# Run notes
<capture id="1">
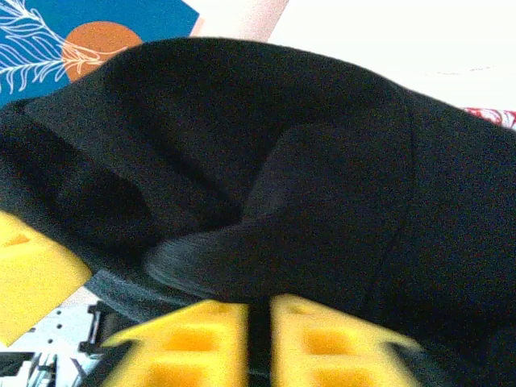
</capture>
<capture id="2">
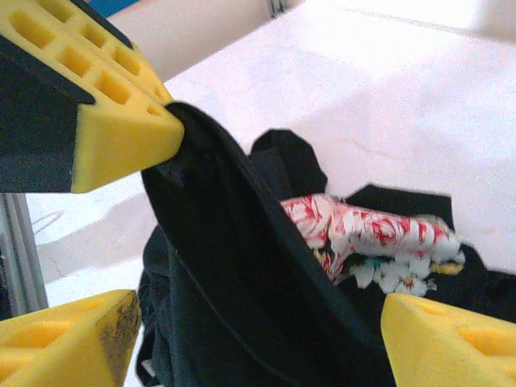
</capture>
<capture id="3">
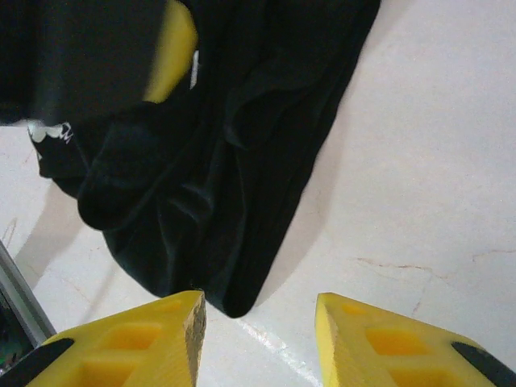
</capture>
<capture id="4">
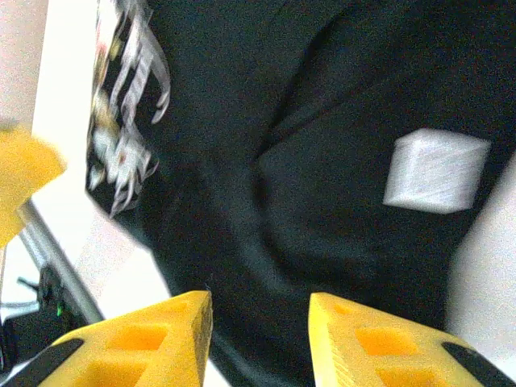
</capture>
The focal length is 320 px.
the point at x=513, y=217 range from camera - 12.7 cm.
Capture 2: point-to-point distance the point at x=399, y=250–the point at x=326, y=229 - 5.7 cm.
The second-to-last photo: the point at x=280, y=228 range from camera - 20.3 cm.
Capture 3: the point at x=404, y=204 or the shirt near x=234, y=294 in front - The point at x=404, y=204.
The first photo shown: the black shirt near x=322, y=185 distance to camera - 10.9 cm.
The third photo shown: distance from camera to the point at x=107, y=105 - 10.5 cm.
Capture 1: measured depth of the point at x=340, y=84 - 12.0 cm.
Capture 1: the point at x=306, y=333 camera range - 6.8 cm.
